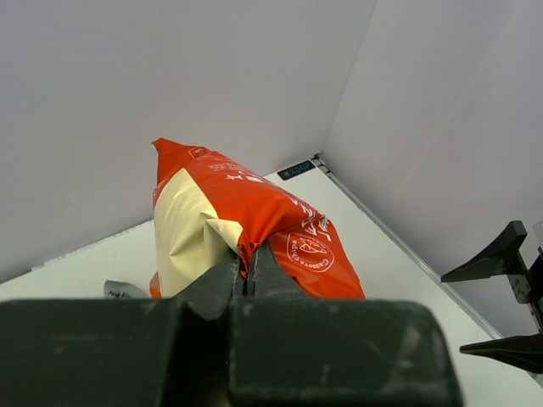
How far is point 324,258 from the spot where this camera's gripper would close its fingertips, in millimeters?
34

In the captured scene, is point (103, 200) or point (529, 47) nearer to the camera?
point (529, 47)

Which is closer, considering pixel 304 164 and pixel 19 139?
pixel 19 139

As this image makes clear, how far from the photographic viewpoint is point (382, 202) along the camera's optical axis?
821 millimetres

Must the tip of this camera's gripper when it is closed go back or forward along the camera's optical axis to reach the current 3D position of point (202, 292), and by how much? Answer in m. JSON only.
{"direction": "back", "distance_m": 0.066}

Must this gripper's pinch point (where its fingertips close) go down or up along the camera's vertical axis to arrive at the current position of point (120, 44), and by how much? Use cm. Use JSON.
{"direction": "up", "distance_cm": 23.1}

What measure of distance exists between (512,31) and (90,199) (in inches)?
28.90

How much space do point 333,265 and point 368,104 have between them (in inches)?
26.85

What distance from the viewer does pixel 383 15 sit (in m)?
0.646

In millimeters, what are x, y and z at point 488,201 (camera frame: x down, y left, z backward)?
(-10, -413, -610)

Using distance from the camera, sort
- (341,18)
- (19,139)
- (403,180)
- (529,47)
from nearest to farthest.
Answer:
(19,139) < (529,47) < (341,18) < (403,180)

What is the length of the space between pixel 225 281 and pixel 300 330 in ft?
0.204

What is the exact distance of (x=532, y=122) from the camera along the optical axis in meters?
0.516

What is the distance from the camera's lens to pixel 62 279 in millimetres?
609

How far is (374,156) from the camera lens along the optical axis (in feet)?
2.592

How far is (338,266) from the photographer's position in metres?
0.154

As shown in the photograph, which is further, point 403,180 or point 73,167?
point 403,180

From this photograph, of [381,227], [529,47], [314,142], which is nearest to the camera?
[529,47]

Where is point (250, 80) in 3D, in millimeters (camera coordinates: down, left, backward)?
(-232, 26, -607)

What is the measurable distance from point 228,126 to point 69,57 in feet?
0.993

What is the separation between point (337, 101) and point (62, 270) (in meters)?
0.698

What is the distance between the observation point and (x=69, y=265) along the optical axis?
62.8 cm

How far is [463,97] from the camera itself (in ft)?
1.908

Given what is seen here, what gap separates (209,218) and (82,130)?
17.40 inches

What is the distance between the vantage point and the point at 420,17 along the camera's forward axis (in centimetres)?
59.2

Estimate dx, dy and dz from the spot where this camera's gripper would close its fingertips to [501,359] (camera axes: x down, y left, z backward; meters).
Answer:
(0.153, -0.267, -0.216)

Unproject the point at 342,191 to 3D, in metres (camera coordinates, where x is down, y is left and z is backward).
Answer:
(-0.040, -0.199, -0.860)
